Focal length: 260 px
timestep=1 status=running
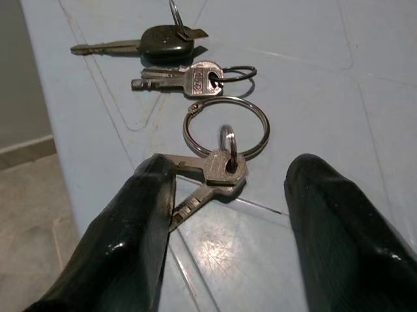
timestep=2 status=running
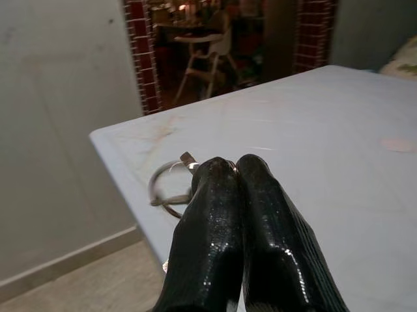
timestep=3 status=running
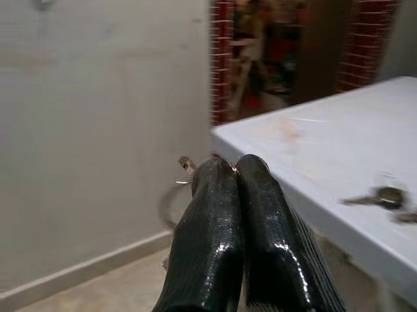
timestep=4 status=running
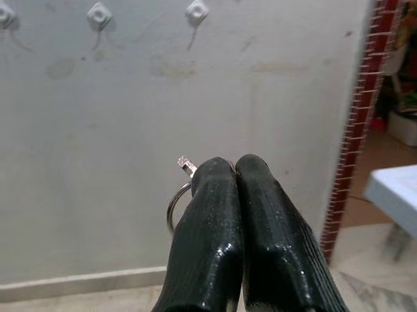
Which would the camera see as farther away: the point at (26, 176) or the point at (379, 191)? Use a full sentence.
Of the point at (26, 176) and the point at (379, 191), the camera is farther from the point at (26, 176).
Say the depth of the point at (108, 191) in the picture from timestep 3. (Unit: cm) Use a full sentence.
The distance between the camera and the point at (108, 191) in the picture from timestep 3 comes out to 91.2 centimetres.
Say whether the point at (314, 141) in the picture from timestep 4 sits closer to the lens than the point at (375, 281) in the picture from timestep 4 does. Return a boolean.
true
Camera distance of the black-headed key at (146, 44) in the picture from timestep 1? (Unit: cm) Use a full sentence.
The depth at the black-headed key at (146, 44) in the picture from timestep 1 is 14.7 centimetres.
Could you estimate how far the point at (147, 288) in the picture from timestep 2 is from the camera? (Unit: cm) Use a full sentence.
Looking through the camera, the point at (147, 288) in the picture from timestep 2 is about 97.0 centimetres away.
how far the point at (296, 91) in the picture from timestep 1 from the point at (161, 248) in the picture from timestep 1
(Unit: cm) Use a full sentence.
The straight-line distance between the point at (296, 91) in the picture from timestep 1 and the point at (161, 248) in the picture from timestep 1 is 10.6 centimetres.
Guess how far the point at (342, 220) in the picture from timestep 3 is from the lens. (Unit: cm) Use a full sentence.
The point at (342, 220) in the picture from timestep 3 sits 29.7 centimetres from the camera.
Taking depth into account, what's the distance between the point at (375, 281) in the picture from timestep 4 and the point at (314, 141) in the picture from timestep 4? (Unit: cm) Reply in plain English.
Straight-line distance, the point at (375, 281) in the picture from timestep 4 to the point at (314, 141) in the picture from timestep 4: 62.4 centimetres.
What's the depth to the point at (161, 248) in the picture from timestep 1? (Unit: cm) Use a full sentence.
The point at (161, 248) in the picture from timestep 1 has a depth from the camera of 8.6 centimetres.
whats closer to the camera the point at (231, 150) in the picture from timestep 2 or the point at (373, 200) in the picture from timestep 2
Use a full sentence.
In the depth comparison of the point at (231, 150) in the picture from timestep 2 and the point at (373, 200) in the picture from timestep 2, the closer one is the point at (373, 200) in the picture from timestep 2.
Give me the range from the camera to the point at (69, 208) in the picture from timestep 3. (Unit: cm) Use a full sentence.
The z-distance from the camera to the point at (69, 208) in the picture from timestep 3 is 87.4 centimetres.
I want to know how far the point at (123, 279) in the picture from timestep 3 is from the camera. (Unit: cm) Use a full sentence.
The image puts the point at (123, 279) in the picture from timestep 3 at a depth of 101.0 centimetres.
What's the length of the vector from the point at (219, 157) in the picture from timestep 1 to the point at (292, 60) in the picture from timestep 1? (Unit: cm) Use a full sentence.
The distance of the point at (219, 157) in the picture from timestep 1 from the point at (292, 60) in the picture from timestep 1 is about 8.8 centimetres.
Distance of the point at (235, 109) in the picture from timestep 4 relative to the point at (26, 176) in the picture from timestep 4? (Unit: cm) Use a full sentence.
The distance from the point at (26, 176) in the picture from timestep 4 to the point at (235, 109) in the picture from timestep 4 is 66.3 centimetres.
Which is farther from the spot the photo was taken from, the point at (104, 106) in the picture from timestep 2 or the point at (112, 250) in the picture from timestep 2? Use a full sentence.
Out of the point at (104, 106) in the picture from timestep 2 and the point at (112, 250) in the picture from timestep 2, the one further from the camera is the point at (112, 250) in the picture from timestep 2.
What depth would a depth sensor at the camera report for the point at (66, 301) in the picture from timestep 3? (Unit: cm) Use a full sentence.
The point at (66, 301) in the picture from timestep 3 is at a depth of 94.2 centimetres.
